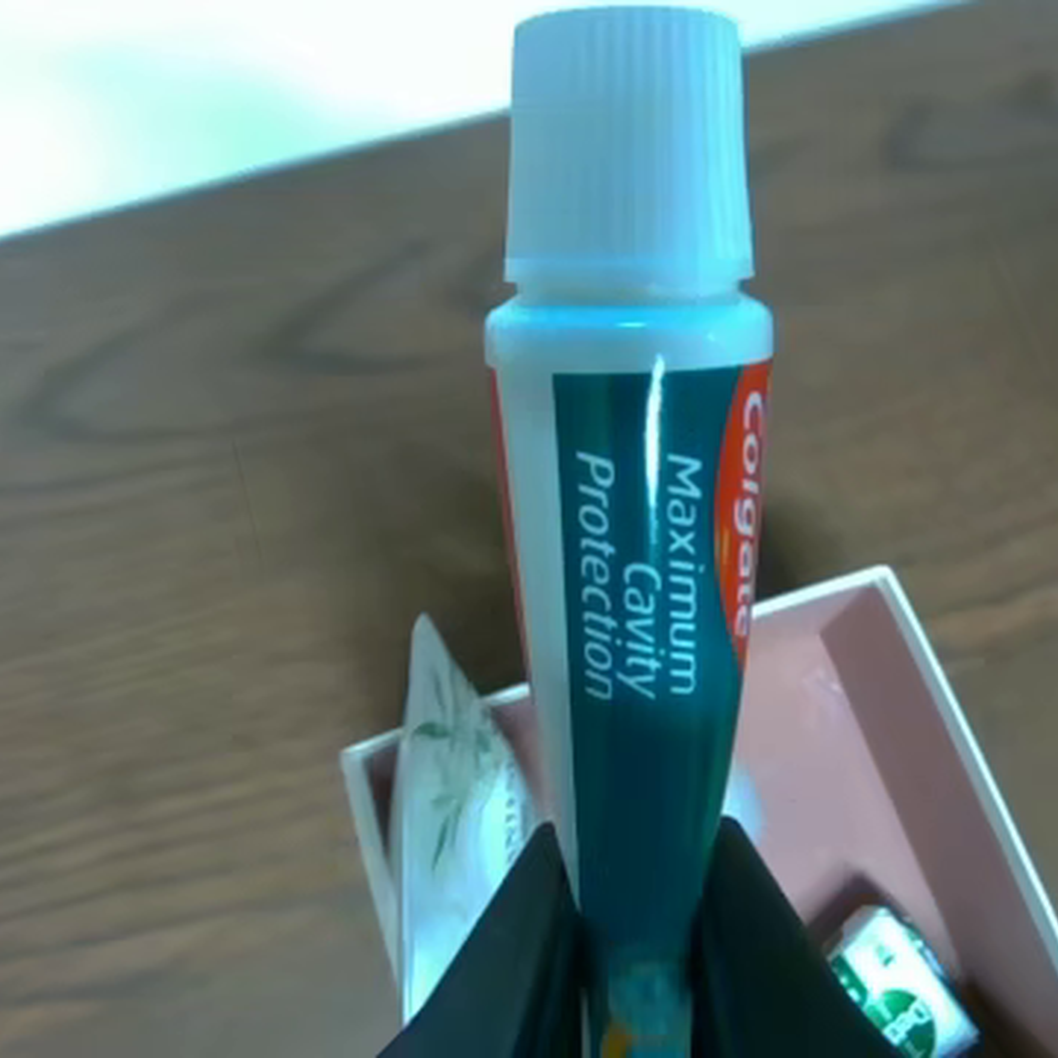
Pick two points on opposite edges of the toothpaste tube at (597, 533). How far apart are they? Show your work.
Real size ≈ 1.7 cm
Edges: (509, 533), (756, 533)
Apparent size = 756 - 509 = 247 px
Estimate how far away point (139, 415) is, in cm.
43.1
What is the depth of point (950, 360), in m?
0.464
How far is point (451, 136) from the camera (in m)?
0.494
